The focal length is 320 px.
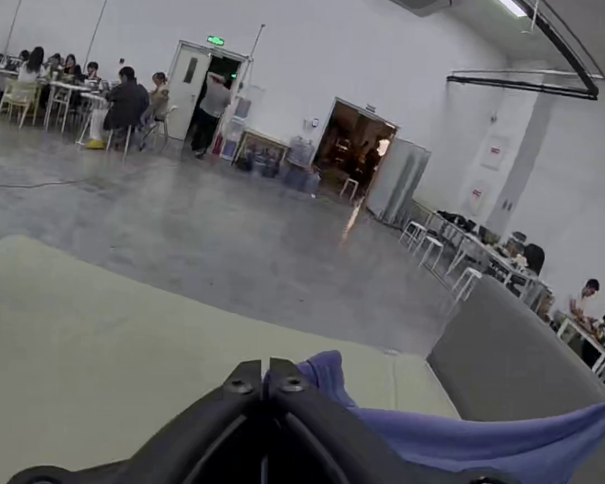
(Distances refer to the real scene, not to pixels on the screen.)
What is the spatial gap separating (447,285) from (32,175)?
559.8 centimetres

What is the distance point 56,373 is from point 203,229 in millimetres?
2441

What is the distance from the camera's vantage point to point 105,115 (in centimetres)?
350.0

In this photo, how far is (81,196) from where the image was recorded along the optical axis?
2424 millimetres

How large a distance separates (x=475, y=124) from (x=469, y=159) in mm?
910

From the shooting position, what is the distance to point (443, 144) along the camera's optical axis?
7097 mm

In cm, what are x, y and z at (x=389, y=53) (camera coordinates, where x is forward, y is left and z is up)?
(604.9, -203.6, 405.7)

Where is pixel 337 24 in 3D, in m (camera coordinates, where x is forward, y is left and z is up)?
(5.626, -0.868, 4.513)

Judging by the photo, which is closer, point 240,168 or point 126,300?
point 126,300

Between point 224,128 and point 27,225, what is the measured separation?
495.0 cm

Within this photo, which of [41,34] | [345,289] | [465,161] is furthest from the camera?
[465,161]

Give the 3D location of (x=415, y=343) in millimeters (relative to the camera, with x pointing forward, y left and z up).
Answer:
(2673, -1023, -902)

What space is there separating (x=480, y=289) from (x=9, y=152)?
439.4 centimetres

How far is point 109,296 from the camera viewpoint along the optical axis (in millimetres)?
960

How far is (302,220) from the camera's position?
4.581 m

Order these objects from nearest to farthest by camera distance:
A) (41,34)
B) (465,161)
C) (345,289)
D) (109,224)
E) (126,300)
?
(126,300)
(109,224)
(345,289)
(41,34)
(465,161)

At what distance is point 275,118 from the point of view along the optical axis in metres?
6.232

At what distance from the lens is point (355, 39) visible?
582.3 cm

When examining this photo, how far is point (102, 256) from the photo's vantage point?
73.38 inches

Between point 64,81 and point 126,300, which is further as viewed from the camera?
point 64,81

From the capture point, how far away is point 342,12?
5520mm

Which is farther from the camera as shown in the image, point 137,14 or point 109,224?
point 137,14

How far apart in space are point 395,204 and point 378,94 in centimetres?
242.1
